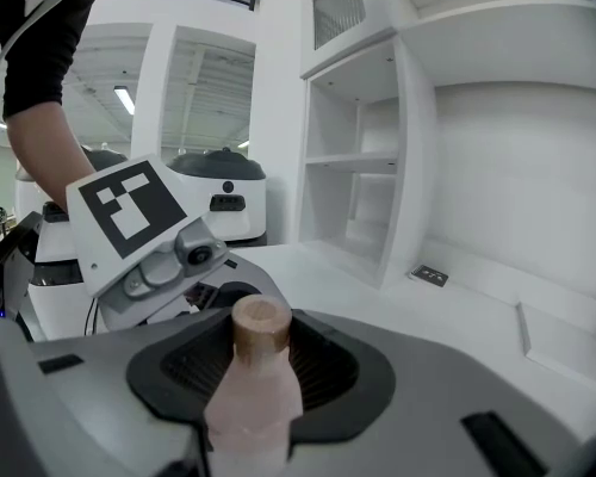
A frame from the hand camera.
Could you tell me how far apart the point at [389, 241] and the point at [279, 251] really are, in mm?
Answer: 271 millimetres
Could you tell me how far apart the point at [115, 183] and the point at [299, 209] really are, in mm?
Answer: 464 millimetres
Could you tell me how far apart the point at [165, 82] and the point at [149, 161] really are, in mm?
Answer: 1676 millimetres
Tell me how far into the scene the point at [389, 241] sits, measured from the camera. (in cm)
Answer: Around 33.2 centimetres.
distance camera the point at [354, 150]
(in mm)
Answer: The camera is 582 millimetres from the point at [354, 150].
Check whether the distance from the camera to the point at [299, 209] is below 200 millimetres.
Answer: no
